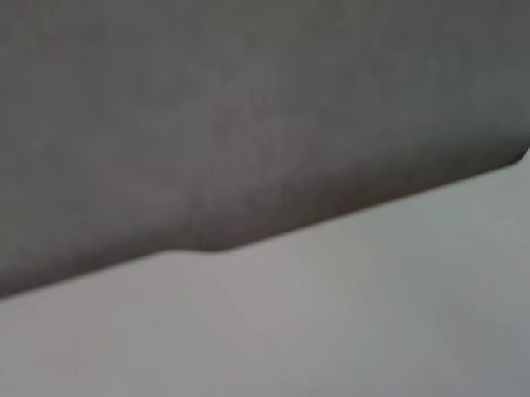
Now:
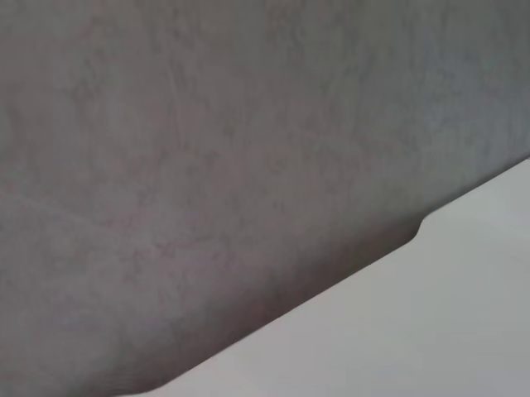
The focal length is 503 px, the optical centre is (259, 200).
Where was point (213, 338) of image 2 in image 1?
[283, 218]
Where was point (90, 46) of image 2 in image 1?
out of view
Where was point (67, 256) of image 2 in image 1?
[162, 92]
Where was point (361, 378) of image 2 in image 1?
[443, 286]
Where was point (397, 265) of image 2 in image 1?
[496, 186]
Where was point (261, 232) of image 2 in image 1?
[360, 118]
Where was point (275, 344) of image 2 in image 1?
[351, 235]
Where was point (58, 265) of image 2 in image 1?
[152, 98]
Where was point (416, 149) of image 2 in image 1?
out of view
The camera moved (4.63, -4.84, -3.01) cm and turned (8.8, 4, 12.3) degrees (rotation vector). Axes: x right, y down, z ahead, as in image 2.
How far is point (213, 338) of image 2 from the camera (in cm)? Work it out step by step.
Match in image 1: (283, 218)
Lens distortion: small
Corrected for the turn = (283, 218) rotated by (-8.8, -4, -12.3) degrees = (260, 294)
Shift in x = 260 - 213 = 47 px
Pixels from centre = 260 - 259 = 1 px
Depth = (focal length * move right - pixels from centre * move ahead) / shift = (503 * 4.63 - 1 * (-3.01)) / 47 = (2328.89 - (-3.01)) / 47 = 2331.9 / 47 = 49.6 cm
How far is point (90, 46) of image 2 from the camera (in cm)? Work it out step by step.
Match in image 1: out of view, so can't triangulate
Estimated depth ≈ 36.9 cm
